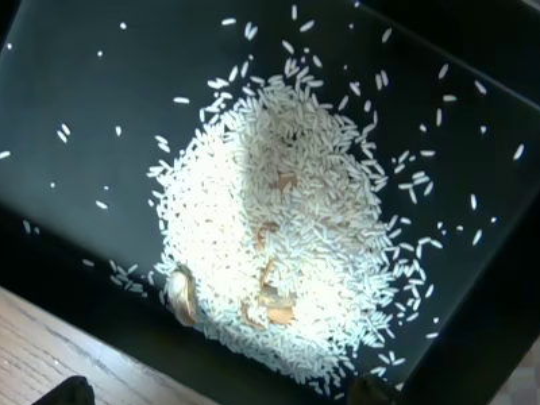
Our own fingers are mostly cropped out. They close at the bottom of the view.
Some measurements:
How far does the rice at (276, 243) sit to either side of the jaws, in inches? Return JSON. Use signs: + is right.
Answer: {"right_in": 1.1}
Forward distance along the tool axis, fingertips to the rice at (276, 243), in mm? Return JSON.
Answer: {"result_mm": 112}
